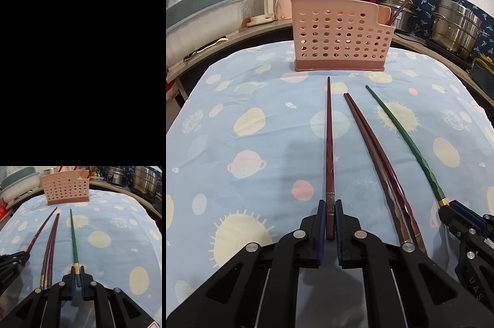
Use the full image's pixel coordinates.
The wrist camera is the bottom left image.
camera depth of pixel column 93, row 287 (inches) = 3
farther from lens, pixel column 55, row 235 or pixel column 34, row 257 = pixel column 55, row 235
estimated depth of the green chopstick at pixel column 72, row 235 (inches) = 7
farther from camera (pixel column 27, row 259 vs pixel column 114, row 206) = pixel column 114, row 206
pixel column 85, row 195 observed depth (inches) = 11
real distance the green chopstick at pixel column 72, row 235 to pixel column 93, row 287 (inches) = 5
